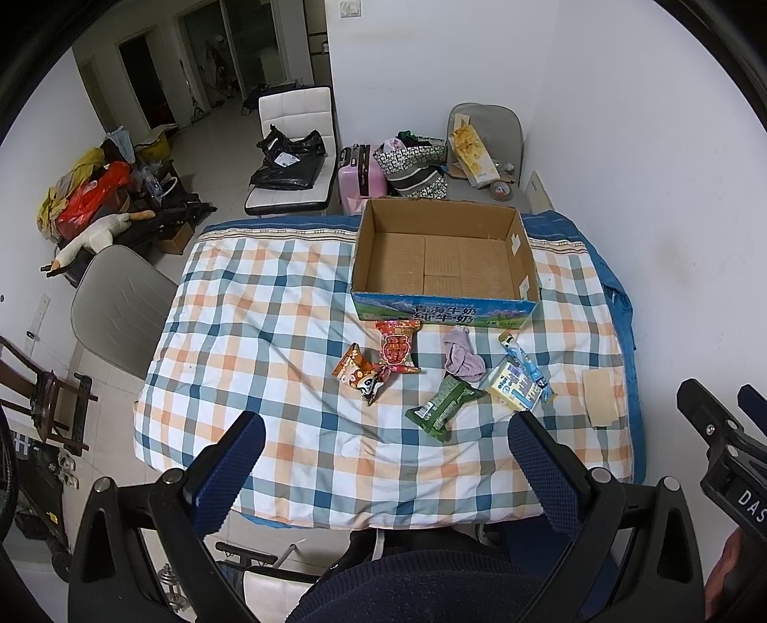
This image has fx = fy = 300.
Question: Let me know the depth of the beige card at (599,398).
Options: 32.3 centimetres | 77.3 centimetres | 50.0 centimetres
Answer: 50.0 centimetres

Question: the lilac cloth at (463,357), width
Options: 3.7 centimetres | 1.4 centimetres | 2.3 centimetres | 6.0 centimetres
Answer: 6.0 centimetres

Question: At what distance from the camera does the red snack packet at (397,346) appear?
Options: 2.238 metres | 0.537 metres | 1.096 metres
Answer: 0.537 metres

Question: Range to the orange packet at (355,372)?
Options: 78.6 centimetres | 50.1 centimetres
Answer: 50.1 centimetres

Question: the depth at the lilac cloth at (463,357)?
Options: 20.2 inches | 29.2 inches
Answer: 20.2 inches

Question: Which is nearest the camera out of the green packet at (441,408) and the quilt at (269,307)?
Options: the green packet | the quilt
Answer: the green packet

